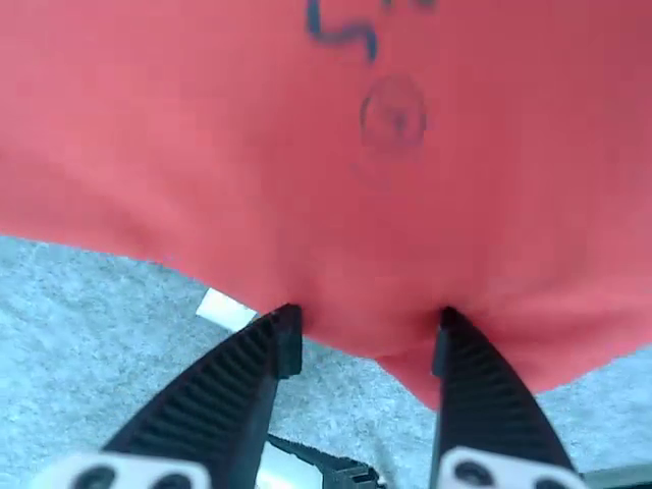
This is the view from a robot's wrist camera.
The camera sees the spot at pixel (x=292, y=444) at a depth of 23.1 cm.
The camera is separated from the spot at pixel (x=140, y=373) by 21.2 cm.
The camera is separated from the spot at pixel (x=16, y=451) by 26.3 cm.
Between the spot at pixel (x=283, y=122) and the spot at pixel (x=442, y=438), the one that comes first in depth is the spot at pixel (x=442, y=438).
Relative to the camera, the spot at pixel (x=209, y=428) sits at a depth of 8.7 cm.
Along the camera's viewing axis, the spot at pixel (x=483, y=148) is 13.7 cm out.
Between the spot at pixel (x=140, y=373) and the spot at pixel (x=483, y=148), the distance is 17.4 cm.
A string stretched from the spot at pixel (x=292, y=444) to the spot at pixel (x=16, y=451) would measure 16.4 cm.
